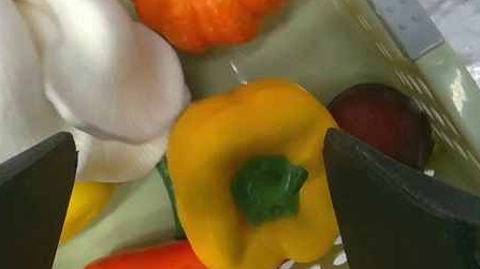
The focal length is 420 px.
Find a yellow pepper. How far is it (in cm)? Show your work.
Pixel: (245, 148)
Endpoints: (239, 88), (278, 265)
Span in pixels = √((278 - 239)² + (265 - 88)²) = 181 px
Physical span ≈ 6.8 cm
Distance = focal length × physical span / span in pixels = 420 × 6.8 / 181 = 15.8 cm
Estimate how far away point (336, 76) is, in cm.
21.4
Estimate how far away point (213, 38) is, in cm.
18.3
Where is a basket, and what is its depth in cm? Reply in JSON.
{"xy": [352, 27], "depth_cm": 20.7}
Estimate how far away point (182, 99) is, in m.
0.18
